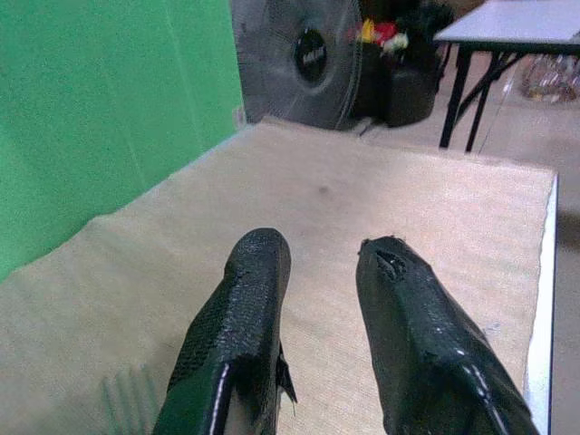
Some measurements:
(1) Using depth, how far is the point at column 405, row 205 from the point at column 509, row 179 in inches?
Solution: 4.0
(2) What's the camera's distance to the point at column 25, row 206 in inches?
Solution: 10.7
(3) Which is at less depth: the point at column 405, row 205 or the point at column 343, row 140?
Solution: point at column 405, row 205
(4) How far does the point at column 97, row 213 lie from the point of view of this shot in inches?
Solution: 12.6
